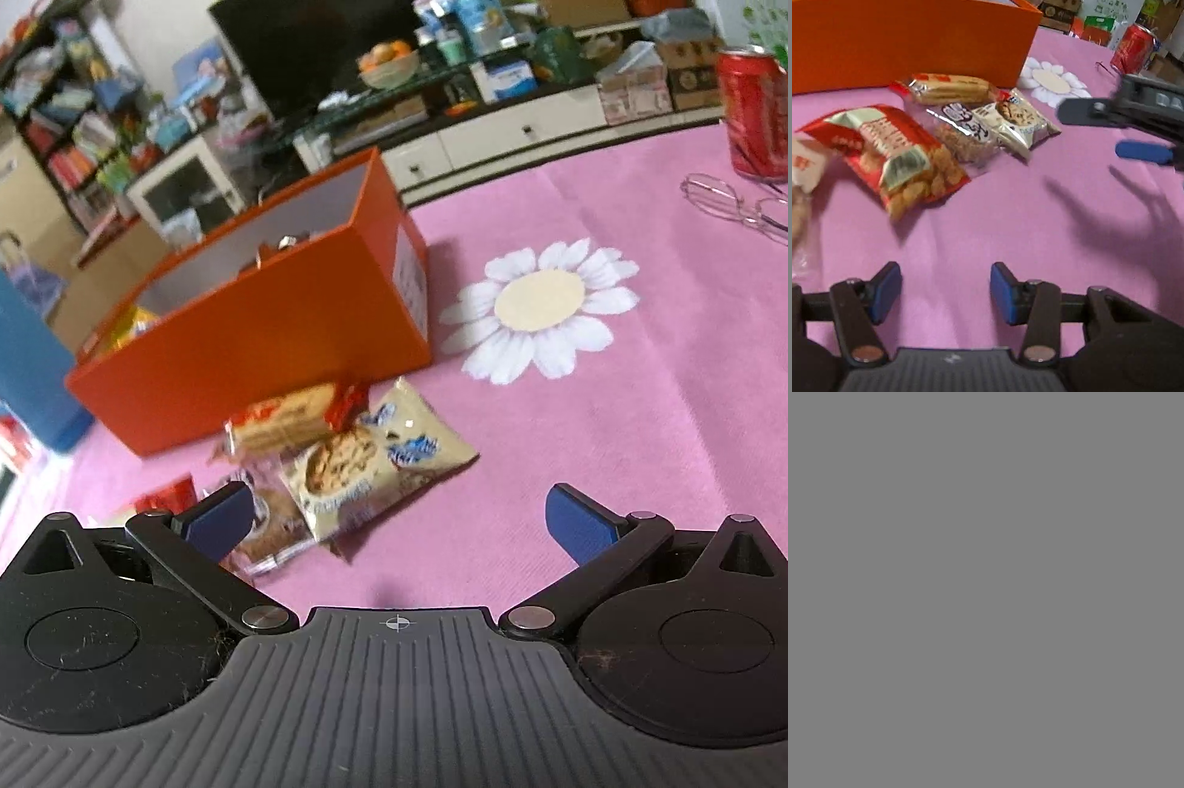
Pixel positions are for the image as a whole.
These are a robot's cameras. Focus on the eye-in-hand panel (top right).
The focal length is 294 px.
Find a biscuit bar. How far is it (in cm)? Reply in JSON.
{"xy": [950, 89], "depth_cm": 25.8}
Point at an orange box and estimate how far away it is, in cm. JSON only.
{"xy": [894, 38], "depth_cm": 23.7}
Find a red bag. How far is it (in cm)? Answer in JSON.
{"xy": [890, 156], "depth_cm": 16.7}
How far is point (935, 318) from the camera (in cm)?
15.6
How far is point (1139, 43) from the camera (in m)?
0.420
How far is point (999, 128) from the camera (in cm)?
24.6
